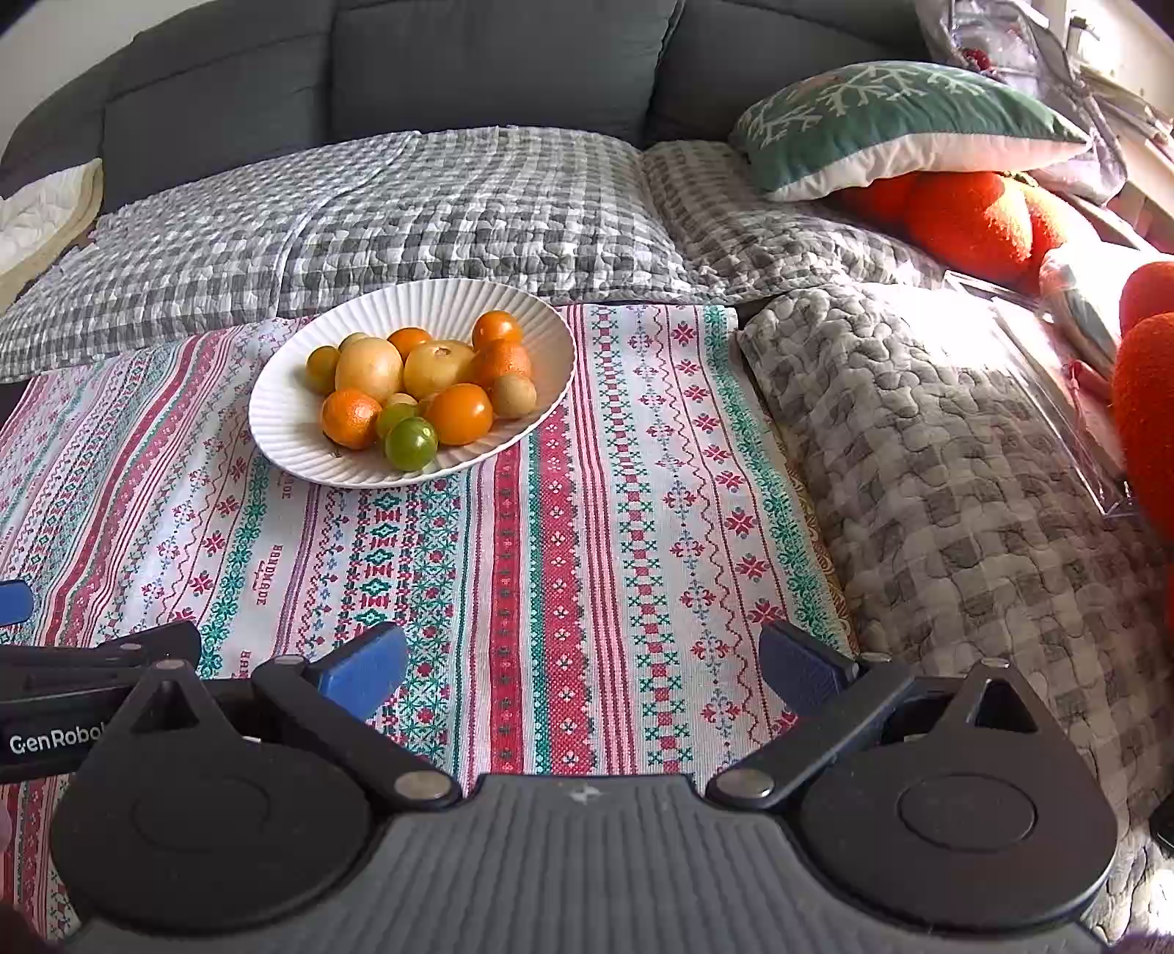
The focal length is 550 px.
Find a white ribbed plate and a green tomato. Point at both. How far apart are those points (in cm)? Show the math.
White ribbed plate: pixel (442, 306), depth ≈ 38.3 cm
Green tomato: pixel (409, 445), depth ≈ 26.0 cm
Offset across the image ≈ 11.9 cm
Depth offset = 38.3 - 26.0 = 12.3 cm
Distance = √(offset across the image² + depth offset²) = √(11.9² + 12.3²) = 17.1 cm
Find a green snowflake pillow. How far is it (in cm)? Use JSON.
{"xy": [858, 124], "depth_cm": 36.4}
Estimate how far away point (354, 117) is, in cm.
70.8
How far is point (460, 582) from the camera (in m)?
0.27
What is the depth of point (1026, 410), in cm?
26.6
